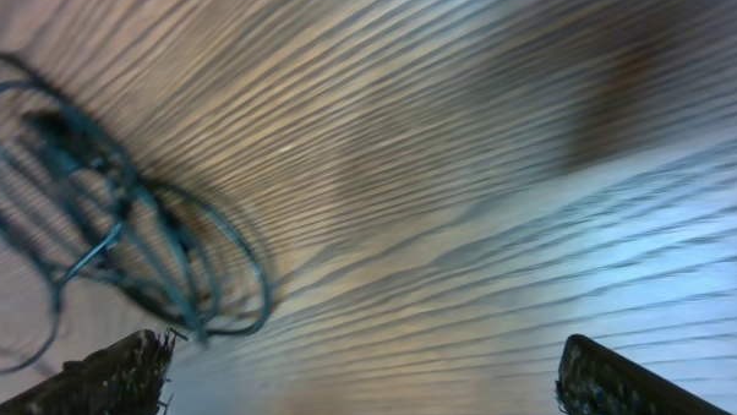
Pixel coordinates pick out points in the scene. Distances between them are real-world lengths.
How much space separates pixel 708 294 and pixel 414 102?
0.362 feet

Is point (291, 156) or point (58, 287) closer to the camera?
point (291, 156)

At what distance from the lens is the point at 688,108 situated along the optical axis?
102 mm

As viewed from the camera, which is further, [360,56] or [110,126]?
[110,126]

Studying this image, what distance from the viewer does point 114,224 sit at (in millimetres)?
245

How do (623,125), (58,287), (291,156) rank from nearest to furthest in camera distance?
(623,125), (291,156), (58,287)

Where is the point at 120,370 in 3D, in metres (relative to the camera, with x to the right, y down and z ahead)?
(-0.048, 0.031, 0.076)

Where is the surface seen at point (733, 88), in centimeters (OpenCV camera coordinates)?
(9.0, -2.9, 9.6)

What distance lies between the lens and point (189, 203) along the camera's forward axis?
0.207m

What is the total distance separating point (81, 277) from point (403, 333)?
0.270 meters

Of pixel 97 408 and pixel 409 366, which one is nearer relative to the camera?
pixel 97 408

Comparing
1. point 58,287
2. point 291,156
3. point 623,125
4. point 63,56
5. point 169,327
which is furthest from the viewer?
point 58,287

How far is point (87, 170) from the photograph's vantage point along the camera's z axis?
0.230 metres

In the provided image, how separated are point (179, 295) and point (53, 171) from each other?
11.0cm

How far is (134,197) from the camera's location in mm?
225

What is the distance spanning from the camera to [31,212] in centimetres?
28.9

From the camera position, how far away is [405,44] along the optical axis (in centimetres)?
12.3

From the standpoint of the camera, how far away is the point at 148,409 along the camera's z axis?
3.39 inches

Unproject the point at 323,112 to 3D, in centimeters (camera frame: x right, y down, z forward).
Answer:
(-1.6, -3.5, 14.7)

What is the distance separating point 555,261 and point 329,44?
0.354 ft

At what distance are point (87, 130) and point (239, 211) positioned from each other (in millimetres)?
100

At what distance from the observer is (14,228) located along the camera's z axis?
0.316 m

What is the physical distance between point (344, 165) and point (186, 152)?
8.5 centimetres
